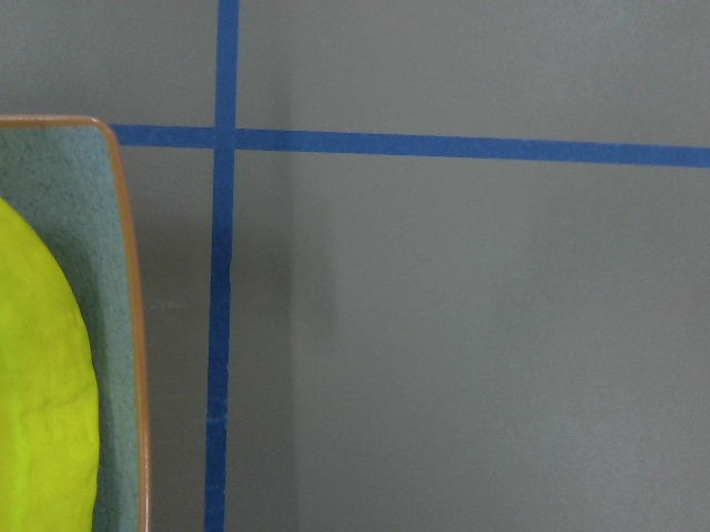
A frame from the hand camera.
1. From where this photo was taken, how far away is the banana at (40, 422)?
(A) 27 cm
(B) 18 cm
B
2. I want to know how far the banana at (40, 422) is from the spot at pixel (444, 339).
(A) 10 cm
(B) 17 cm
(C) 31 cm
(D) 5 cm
B
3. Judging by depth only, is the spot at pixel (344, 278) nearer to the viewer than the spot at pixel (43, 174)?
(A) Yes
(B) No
B
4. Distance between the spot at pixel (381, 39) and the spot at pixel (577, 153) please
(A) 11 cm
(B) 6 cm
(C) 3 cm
A
